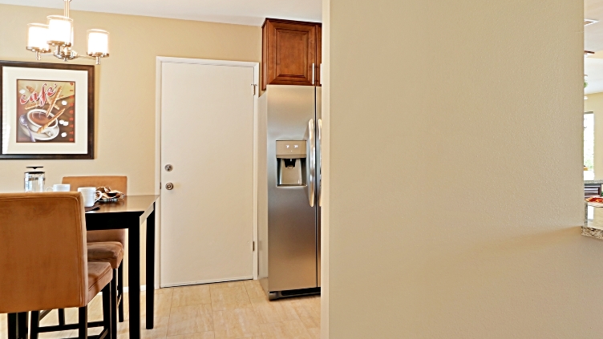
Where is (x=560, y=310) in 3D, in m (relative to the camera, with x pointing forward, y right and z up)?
(1.98, 1.12, -0.62)

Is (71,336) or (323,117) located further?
(71,336)

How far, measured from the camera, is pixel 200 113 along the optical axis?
4.55 m

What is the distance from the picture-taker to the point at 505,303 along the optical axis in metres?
1.93

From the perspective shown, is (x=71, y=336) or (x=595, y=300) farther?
(x=71, y=336)

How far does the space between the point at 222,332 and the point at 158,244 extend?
140 centimetres

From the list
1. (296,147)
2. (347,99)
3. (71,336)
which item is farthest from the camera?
(296,147)

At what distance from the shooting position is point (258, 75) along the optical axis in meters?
4.62

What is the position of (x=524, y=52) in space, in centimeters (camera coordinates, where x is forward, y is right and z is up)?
(192, 95, 50)

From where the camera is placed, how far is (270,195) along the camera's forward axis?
4.14 m

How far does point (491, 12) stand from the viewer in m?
1.87

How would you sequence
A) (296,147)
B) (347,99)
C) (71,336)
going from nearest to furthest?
(347,99)
(71,336)
(296,147)

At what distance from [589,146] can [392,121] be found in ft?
30.0

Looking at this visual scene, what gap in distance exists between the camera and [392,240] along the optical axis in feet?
6.00

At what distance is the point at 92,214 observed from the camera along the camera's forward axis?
107 inches

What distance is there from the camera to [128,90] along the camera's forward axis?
443 centimetres

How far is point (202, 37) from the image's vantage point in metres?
4.54

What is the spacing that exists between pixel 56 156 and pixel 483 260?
3.68m

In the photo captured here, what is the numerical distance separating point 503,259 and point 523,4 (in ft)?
3.55

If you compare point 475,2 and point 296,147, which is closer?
point 475,2

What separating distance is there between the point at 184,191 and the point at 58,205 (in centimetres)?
216

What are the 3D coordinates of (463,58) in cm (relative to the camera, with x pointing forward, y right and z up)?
(186, 66, 45)

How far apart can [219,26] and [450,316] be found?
11.6 feet
